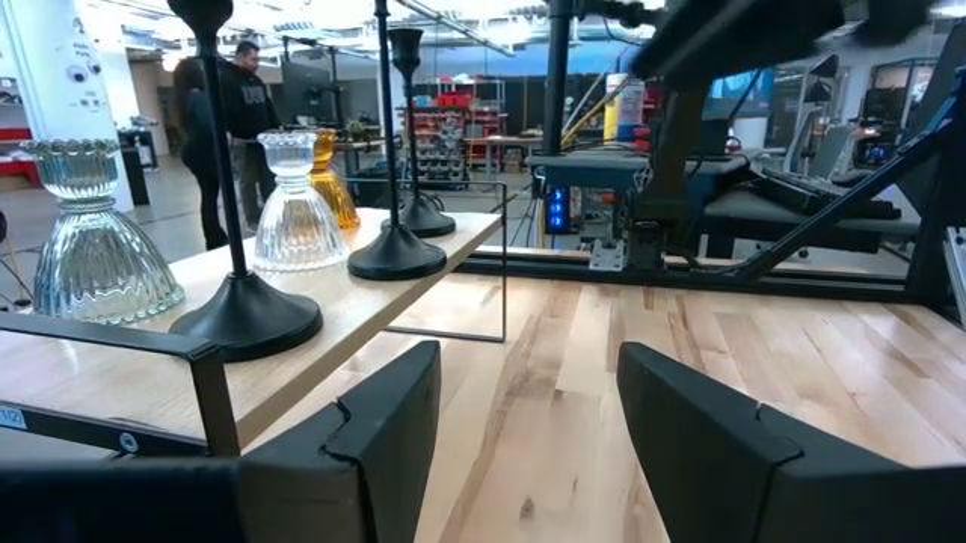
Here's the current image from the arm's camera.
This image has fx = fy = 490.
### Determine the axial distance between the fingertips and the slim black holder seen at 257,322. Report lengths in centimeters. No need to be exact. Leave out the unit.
12

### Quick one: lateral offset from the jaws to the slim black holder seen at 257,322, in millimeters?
left 125

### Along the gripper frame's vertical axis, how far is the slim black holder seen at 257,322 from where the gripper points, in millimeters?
down 48

